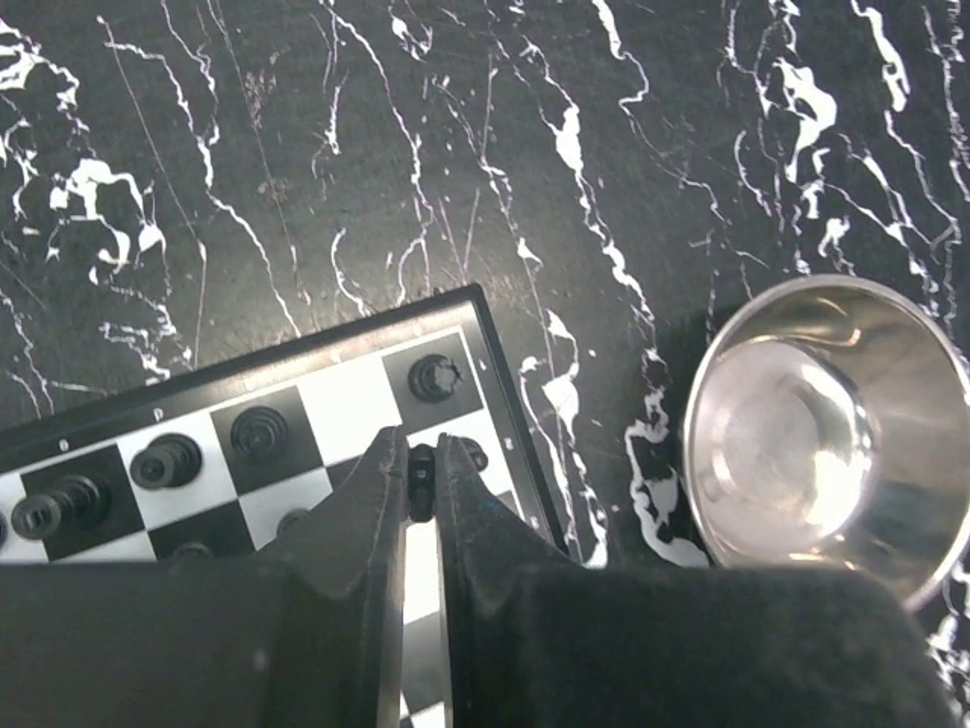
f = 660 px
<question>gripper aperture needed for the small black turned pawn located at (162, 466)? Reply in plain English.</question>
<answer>About 2.2 cm across.</answer>
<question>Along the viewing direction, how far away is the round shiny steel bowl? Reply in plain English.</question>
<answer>29.8 cm or so.</answer>
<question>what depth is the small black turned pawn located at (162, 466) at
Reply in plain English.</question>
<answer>It's about 21.7 cm away.</answer>
